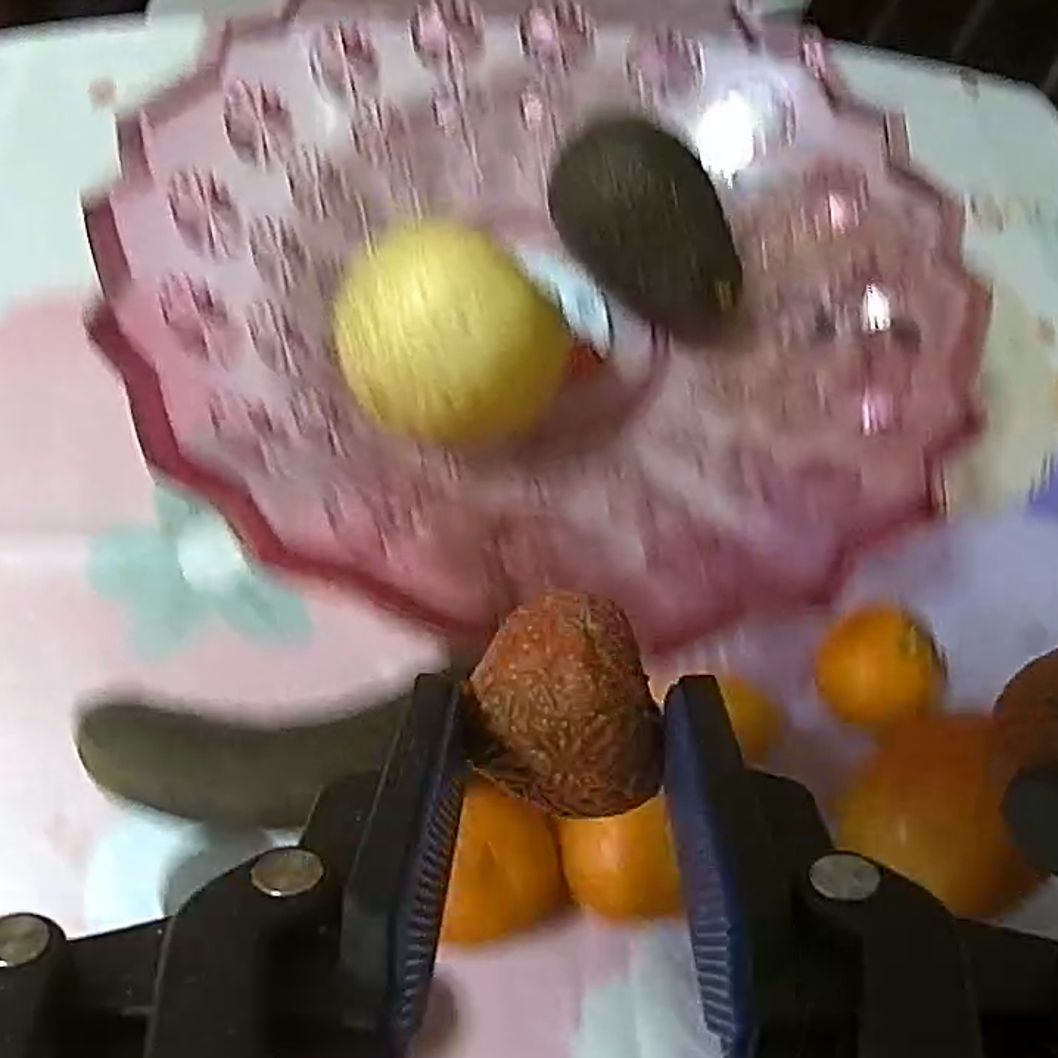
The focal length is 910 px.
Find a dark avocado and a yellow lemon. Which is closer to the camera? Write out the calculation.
Dark avocado: at (646, 230), depth ≈ 28.1 cm
Yellow lemon: at (447, 333), depth ≈ 22.8 cm
Comparison: 22.8 < 28.1
Closer to the camera: yellow lemon
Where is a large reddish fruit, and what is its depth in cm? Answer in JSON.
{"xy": [926, 812], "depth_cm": 20.8}
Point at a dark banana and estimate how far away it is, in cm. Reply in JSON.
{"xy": [204, 753], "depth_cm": 19.8}
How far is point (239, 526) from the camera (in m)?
0.195
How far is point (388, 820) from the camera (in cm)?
9.3
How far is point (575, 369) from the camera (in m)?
0.305
